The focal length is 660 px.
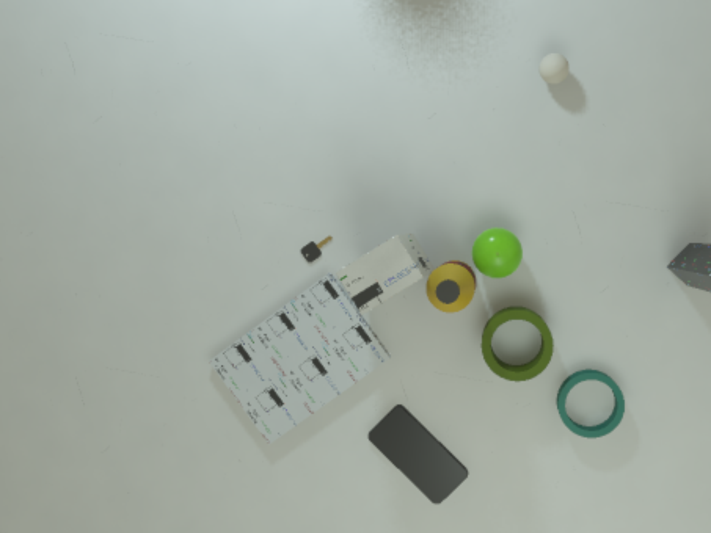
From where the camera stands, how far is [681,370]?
92.0cm

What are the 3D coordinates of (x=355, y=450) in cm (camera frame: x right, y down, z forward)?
(0.2, 28.4, 102.8)

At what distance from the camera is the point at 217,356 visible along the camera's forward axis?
1047 millimetres

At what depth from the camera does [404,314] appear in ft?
3.28

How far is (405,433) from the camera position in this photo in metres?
1.00

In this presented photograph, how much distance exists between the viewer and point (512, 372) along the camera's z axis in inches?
36.40

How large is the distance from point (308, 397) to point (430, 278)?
293 mm

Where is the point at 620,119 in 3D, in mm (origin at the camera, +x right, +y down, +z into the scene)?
(386, -215, 920)

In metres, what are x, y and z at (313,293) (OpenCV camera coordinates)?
(-0.062, 0.042, 1.012)

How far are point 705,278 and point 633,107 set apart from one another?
0.965 feet

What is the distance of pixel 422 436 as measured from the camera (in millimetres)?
997

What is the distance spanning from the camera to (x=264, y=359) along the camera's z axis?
1033 millimetres

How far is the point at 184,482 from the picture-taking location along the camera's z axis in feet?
3.56

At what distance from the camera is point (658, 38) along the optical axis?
2.962 feet

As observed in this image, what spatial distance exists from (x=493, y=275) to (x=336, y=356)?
0.27 meters
